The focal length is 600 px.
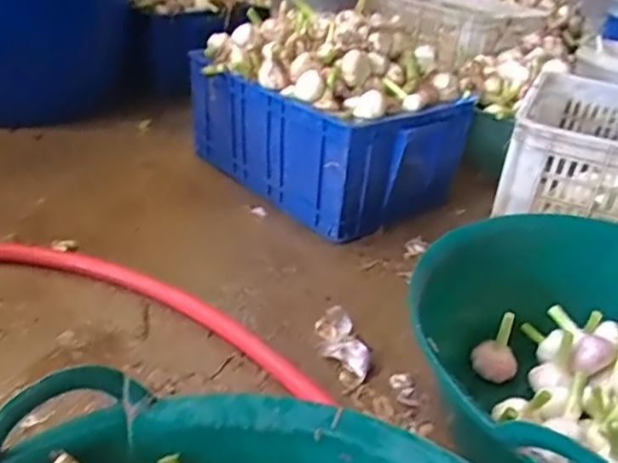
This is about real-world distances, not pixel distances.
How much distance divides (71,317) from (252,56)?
65.6 cm

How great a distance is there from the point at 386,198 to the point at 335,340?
0.419 m

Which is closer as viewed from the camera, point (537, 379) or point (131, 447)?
point (131, 447)

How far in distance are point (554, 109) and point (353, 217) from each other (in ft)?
1.592

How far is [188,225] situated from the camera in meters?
1.274

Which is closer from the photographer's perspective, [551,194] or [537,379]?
[537,379]

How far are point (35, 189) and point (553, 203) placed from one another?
110.1cm

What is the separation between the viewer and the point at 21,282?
2.905 feet

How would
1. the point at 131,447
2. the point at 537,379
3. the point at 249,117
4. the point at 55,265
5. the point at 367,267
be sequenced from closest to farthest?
the point at 131,447 < the point at 537,379 < the point at 55,265 < the point at 367,267 < the point at 249,117

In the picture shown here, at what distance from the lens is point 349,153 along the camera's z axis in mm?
1050

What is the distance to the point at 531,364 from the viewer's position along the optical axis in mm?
823

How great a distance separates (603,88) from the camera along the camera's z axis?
1.122 meters

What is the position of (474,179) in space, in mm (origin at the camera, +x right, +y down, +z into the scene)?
(382, -121, 1394)

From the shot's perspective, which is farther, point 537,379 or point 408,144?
point 408,144

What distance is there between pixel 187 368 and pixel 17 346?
0.222m

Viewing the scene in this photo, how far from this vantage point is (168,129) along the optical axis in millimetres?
1601

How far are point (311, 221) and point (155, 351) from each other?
1.467 ft

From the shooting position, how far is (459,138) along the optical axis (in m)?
1.297

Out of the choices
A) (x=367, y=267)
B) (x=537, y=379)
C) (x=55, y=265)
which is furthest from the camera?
(x=367, y=267)

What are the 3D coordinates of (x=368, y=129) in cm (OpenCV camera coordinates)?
(10.4, -17.7, 105.0)

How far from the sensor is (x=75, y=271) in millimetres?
937

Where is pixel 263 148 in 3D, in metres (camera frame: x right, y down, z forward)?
(-0.092, -0.169, 1.227)

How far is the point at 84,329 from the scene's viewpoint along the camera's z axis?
0.845m
